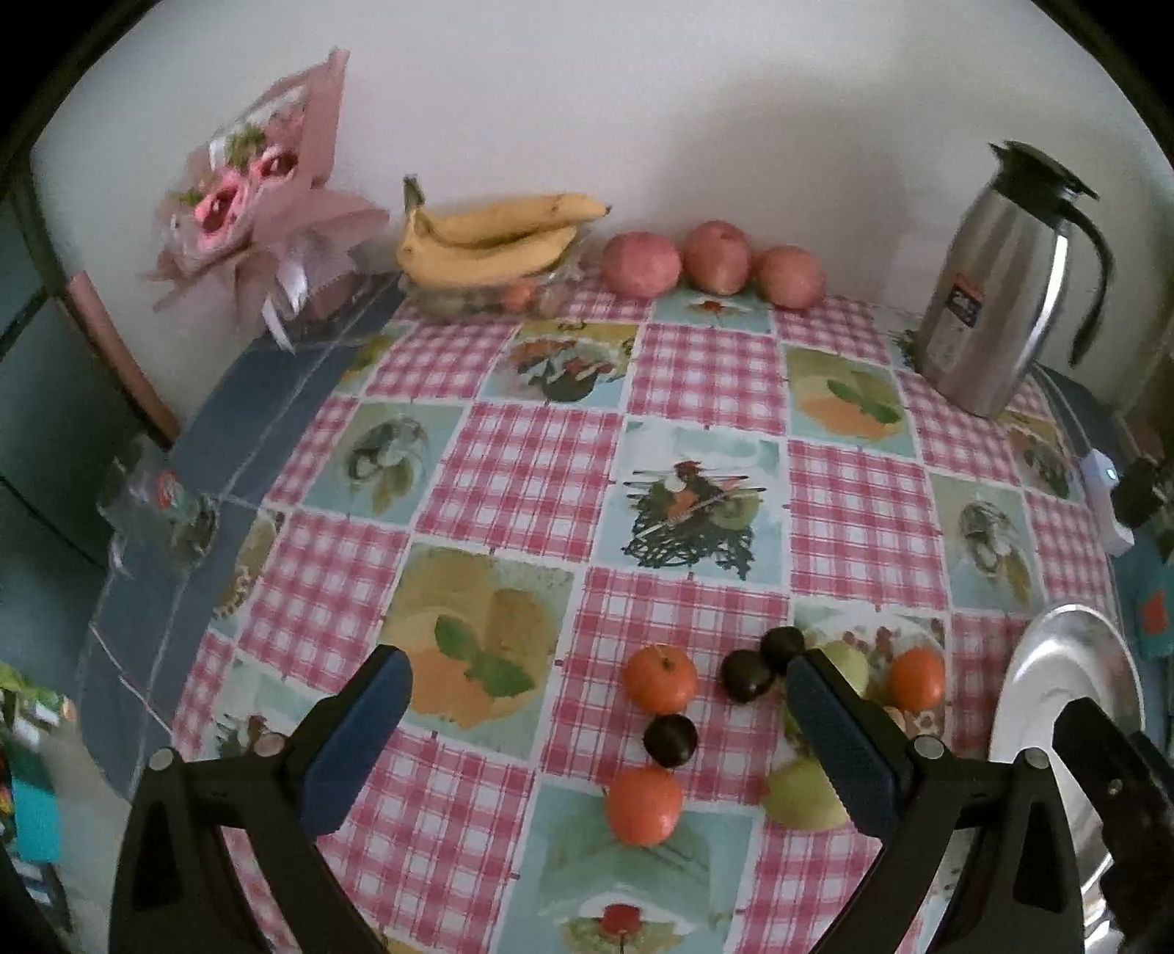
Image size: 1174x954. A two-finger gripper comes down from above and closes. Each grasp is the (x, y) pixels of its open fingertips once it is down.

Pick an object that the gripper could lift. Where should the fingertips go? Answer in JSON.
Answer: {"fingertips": [[616, 727], [718, 685]]}

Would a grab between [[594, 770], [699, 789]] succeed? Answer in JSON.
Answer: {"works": true}

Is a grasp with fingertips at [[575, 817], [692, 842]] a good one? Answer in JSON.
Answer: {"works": true}

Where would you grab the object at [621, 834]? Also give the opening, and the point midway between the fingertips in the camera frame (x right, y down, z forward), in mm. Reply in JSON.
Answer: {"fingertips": [[586, 818], [700, 785]], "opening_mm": 58, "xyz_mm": [24, 140, 188]}

